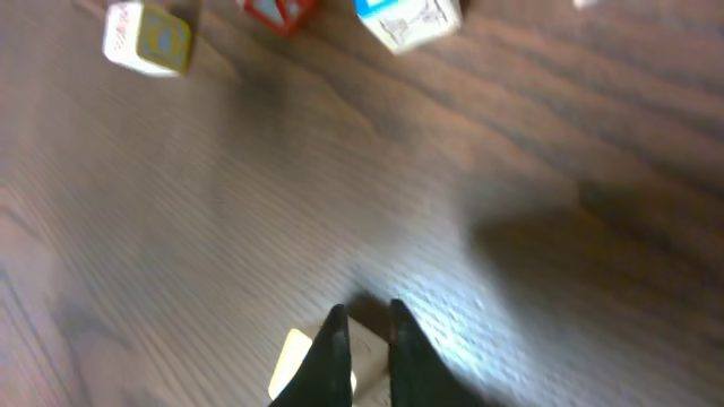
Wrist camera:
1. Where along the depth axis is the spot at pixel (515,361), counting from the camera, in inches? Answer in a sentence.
The spot at pixel (515,361) is at a depth of 4.9 inches.
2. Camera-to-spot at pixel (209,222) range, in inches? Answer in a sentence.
From the lens, the spot at pixel (209,222) is about 8.0 inches away.
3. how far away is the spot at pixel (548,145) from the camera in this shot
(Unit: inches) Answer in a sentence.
The spot at pixel (548,145) appears at a camera distance of 4.9 inches.
